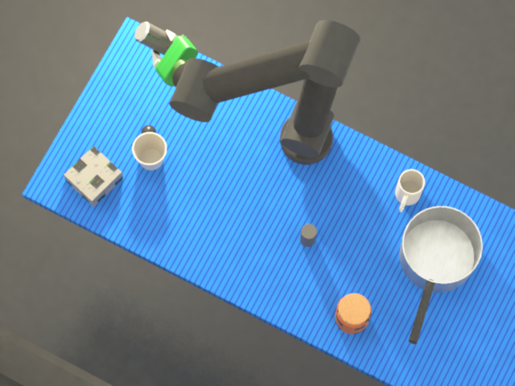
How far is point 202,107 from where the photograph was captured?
3791mm

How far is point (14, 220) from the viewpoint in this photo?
5.067m

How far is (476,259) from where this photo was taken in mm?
4168

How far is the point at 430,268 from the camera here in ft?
13.846

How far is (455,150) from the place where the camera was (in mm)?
5144

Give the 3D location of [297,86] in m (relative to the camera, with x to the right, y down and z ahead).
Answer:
(0.125, -0.336, 5.200)

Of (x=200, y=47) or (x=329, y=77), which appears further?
(x=200, y=47)

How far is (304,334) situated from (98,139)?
2.437 feet

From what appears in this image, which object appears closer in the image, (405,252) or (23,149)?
(405,252)

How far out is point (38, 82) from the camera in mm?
5196

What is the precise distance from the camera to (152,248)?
13.889ft

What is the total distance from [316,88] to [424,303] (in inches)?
25.02

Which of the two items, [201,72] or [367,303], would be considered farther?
[367,303]

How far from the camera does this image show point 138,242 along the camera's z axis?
13.901 ft

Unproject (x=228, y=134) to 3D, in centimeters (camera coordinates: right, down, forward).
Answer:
(-7.7, -15.3, 432.2)

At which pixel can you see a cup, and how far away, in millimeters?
(150, 150), 4303 millimeters

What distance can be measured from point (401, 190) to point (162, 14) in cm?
138.8

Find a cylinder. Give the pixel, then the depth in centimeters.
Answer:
(308, 235), 416.3 centimeters

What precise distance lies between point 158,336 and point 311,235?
971mm
